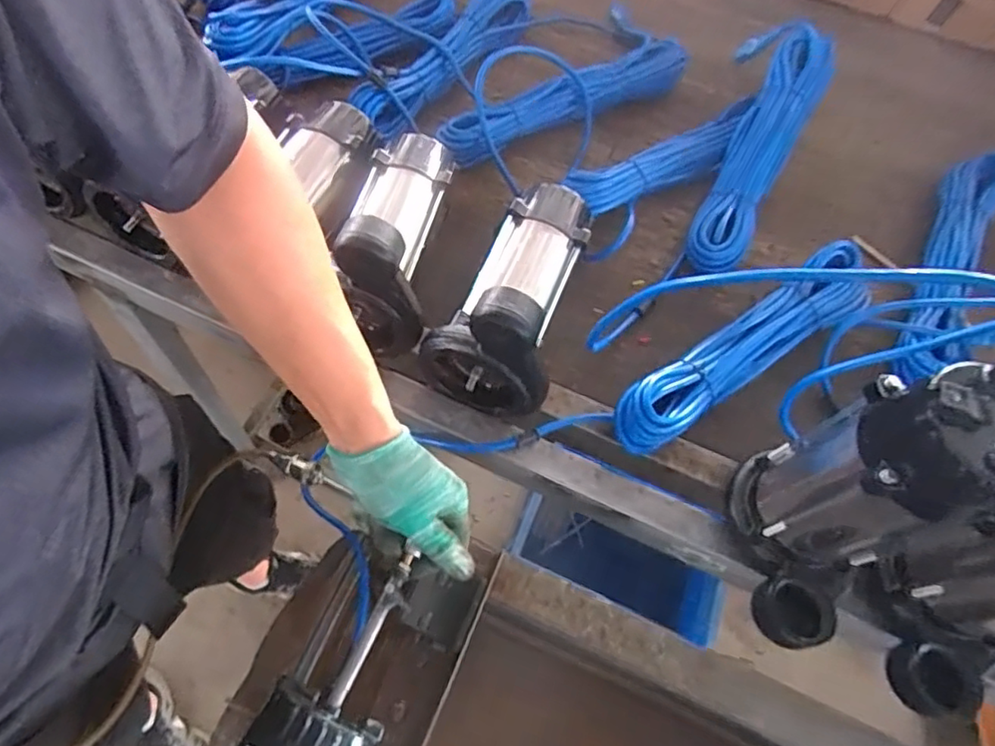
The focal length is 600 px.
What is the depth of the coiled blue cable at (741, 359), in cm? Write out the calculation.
Opposite edges: (614, 437), (862, 260)
Actual size ≈ 30.9 cm
Apparent size = sqrt((862 - 614)^2 + (437 - 260)^2) = 305 px
Depth = focal length * actual size / apparent size = 600 * 30.9 / 305 = 60.8 cm
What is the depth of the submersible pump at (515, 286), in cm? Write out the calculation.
Opposite edges: (544, 183), (482, 412)
Actual size ≈ 23.1 cm
Apparent size = sqrt((544 - 482)^2 + (412 - 183)^2) = 237 px
Depth = focal length * actual size / apparent size = 600 * 23.1 / 237 = 58.5 cm
